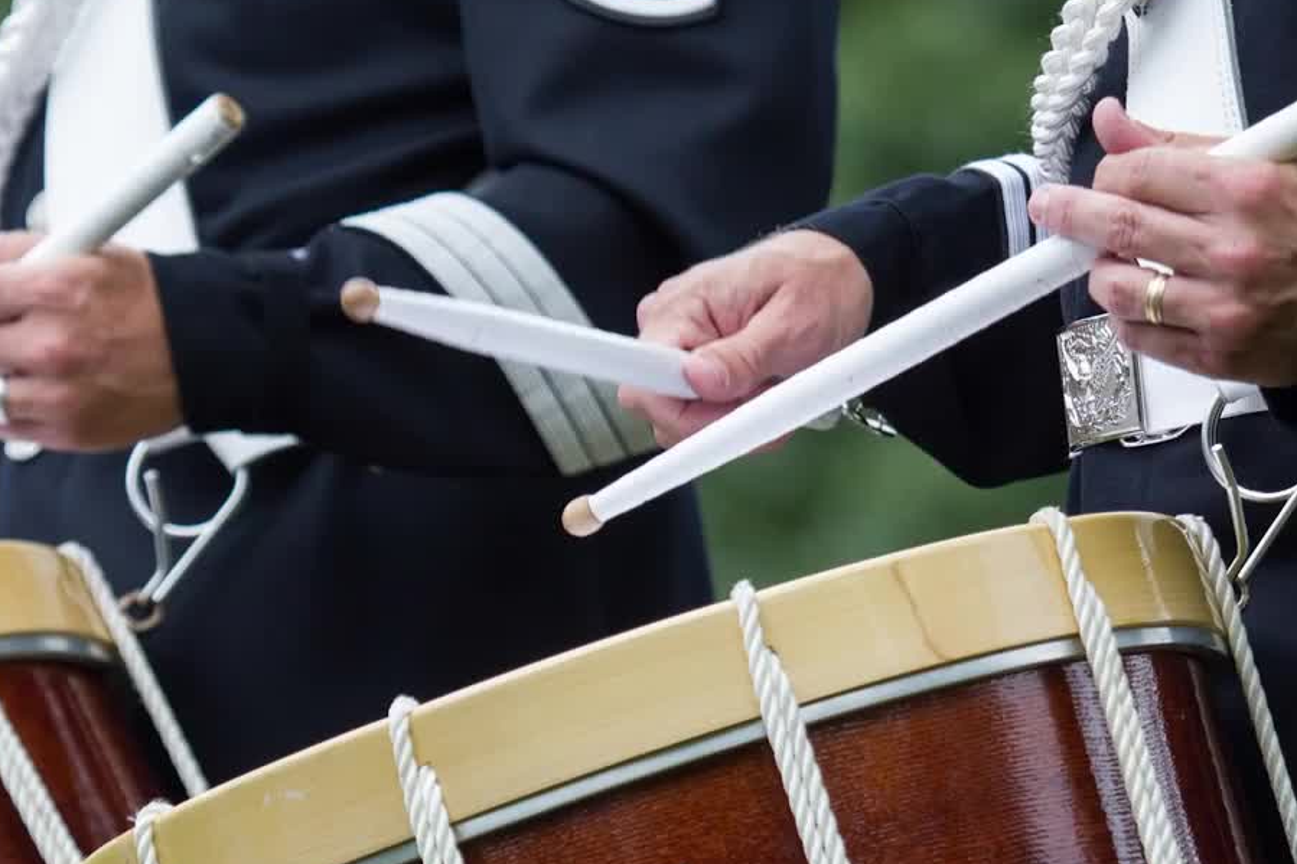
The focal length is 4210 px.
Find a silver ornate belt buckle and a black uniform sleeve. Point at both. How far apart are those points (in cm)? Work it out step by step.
Silver ornate belt buckle: at (1097, 384), depth ≈ 180.2 cm
Black uniform sleeve: at (984, 371), depth ≈ 192.9 cm
Difference in the image plane ≈ 3.3 cm
Depth difference = 192.9 - 180.2 = 12.7 cm
Distance = √(difference in the image plane² + depth difference²) = √(3.3² + 12.7²) = 13.1 cm
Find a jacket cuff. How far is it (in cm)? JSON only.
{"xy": [237, 335], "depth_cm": 200.8}
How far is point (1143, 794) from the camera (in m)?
1.62
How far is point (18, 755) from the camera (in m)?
1.92
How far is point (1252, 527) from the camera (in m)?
1.74
